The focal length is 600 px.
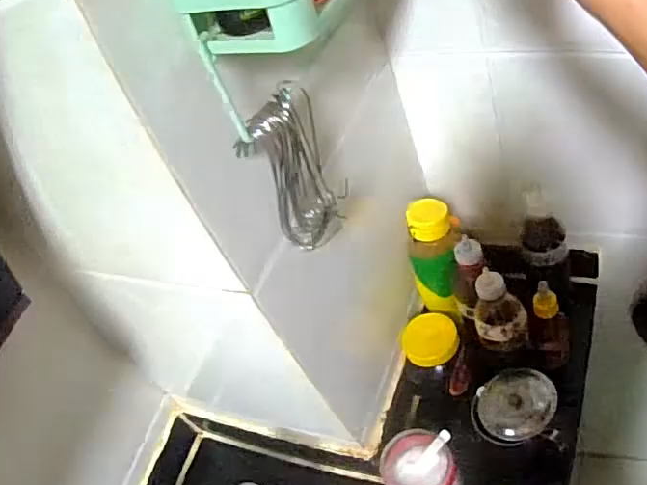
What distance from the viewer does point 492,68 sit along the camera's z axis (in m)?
0.667

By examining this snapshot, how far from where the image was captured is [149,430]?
81.3 cm

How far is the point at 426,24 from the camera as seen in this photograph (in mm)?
645

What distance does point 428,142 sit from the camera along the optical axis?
77.8 centimetres

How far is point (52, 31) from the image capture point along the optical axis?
0.346 m

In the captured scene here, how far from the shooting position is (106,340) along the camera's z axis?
77.1cm
